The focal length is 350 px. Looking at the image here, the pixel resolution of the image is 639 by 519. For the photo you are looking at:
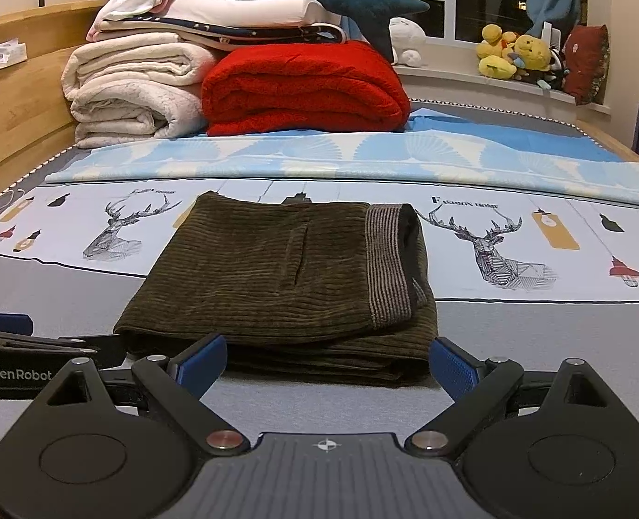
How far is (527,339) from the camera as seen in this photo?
12.62 inches

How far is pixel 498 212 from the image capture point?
1.775 feet

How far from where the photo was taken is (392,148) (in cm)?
77.2

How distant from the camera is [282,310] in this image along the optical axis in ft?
0.951

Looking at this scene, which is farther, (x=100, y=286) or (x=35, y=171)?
(x=35, y=171)

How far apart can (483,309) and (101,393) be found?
15.08 inches

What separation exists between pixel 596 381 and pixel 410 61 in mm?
1433

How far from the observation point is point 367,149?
0.780m

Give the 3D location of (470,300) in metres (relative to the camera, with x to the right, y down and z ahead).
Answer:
(0.176, 0.048, 0.378)

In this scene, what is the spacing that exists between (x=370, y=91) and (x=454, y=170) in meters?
0.313

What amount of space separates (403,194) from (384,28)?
64.9 cm

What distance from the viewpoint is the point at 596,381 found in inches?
2.53

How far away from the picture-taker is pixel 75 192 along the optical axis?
710mm

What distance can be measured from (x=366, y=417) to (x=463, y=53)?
6.412ft

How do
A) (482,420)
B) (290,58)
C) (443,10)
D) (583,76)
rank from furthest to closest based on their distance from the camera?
(443,10)
(583,76)
(290,58)
(482,420)

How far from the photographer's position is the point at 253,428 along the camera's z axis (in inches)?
10.30

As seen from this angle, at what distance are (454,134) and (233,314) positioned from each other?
0.764 meters

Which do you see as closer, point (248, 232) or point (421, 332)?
point (421, 332)

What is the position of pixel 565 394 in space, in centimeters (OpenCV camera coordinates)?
(5.9, 3.3, 6.3)

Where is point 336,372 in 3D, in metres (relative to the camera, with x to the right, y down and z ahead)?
(0.015, 0.097, 0.288)

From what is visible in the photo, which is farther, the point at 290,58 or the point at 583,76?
the point at 583,76

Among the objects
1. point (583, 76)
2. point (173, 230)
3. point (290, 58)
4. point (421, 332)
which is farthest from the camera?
point (583, 76)

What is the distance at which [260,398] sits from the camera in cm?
28.4
